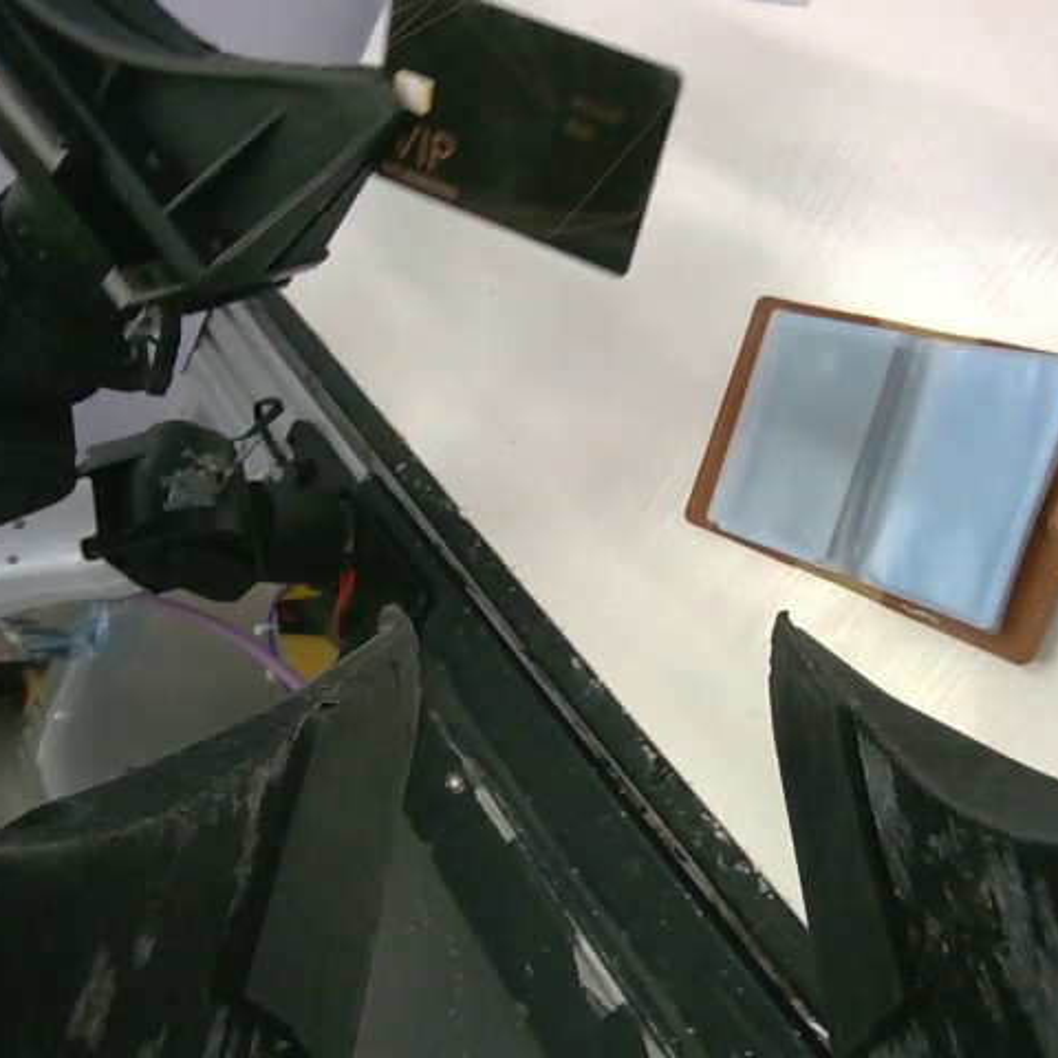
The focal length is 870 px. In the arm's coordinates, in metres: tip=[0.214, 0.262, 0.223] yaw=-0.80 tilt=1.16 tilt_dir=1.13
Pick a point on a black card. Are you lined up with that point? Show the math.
Black card: at (541, 137)
Spot straight below the gripper: (977, 657)
Error right in the picture ≈ -0.047 m
Error up in the picture ≈ 0.135 m
Picture right, in the arm's axes = (cos(yaw), sin(yaw)) = (cos(-0.80), sin(-0.80)) = (0.697, -0.717)
Picture up, in the arm's axes = (-sin(yaw), cos(yaw)) = (0.717, 0.697)
Move = error right · picture right + error up · picture up = -0.047 · (0.697, -0.717) + 0.135 · (0.717, 0.697) = (0.064, 0.128) m
Goal = tip + move = (0.214, 0.262) + (0.064, 0.128) = (0.278, 0.390) m
Distance to move = √(0.064² + 0.128²) = 0.143 m
Lined up (within 0.02 m)? 0.143 ≥ 0.02, so no
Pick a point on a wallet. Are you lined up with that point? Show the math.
Wallet: at (926, 468)
Spot straight below the gripper: (977, 657)
Error right in the picture ≈ -0.008 m
Error up in the picture ≈ 0.068 m
Picture right, in the arm's axes = (cos(yaw), sin(yaw)) = (cos(-0.80), sin(-0.80)) = (0.697, -0.717)
Picture up, in the arm's axes = (-sin(yaw), cos(yaw)) = (0.717, 0.697)
Move = error right · picture right + error up · picture up = -0.008 · (0.697, -0.717) + 0.068 · (0.717, 0.697) = (0.043, 0.053) m
Goal = tip + move = (0.214, 0.262) + (0.043, 0.053) = (0.257, 0.315) m
Distance to move = √(0.043² + 0.053²) = 0.068 m
Lined up (within 0.02 m)? 0.068 ≥ 0.02, so no
